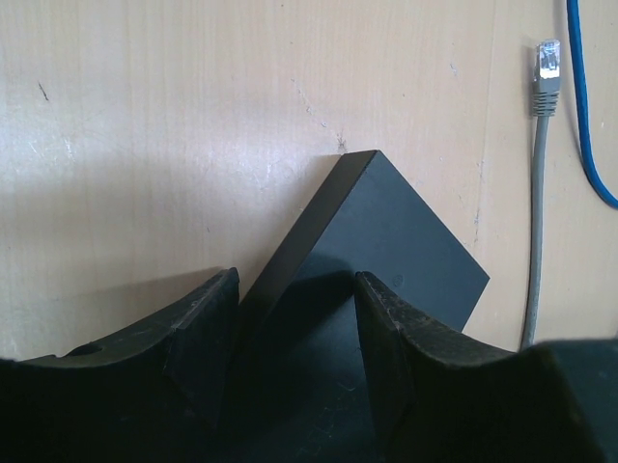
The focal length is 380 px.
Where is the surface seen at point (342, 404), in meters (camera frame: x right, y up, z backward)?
(0.013, -0.069, -0.156)

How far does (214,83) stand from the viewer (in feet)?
0.458

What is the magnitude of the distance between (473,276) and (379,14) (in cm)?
13.3

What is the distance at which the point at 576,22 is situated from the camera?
0.784 feet

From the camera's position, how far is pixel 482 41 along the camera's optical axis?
209 millimetres

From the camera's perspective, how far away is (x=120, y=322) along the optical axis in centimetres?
13.2

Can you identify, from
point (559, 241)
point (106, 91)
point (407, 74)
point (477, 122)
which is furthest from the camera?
point (559, 241)

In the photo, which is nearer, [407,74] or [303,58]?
[303,58]

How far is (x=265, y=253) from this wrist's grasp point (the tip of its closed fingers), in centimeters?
1.8

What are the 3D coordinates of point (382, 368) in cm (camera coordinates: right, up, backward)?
(1.9, -3.5, -9.9)

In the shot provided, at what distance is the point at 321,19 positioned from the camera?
0.519 ft

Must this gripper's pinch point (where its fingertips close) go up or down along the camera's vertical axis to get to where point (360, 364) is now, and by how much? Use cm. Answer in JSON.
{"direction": "down", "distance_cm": 3.7}

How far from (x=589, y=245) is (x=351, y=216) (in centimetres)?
25.1

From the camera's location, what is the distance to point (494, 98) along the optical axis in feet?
0.718

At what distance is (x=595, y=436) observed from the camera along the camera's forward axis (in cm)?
3.0

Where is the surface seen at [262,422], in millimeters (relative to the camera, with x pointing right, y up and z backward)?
(-18, -69, -140)

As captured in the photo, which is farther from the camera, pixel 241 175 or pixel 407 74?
pixel 407 74

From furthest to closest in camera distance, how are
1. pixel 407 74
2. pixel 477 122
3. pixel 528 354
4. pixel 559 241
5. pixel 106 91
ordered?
pixel 559 241
pixel 477 122
pixel 407 74
pixel 106 91
pixel 528 354

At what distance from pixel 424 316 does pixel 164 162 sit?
10.1 cm

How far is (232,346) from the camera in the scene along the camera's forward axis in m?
0.139

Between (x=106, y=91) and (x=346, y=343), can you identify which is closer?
(x=106, y=91)

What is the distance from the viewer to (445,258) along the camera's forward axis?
177mm

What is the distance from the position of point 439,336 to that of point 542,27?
245 millimetres

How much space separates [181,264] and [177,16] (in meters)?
0.088

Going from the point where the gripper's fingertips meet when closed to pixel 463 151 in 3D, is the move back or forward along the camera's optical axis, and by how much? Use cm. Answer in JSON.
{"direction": "forward", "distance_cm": 6.1}

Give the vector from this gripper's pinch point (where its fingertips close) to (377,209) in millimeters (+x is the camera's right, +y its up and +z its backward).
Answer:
(32, 27, -3)

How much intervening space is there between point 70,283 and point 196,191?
52mm
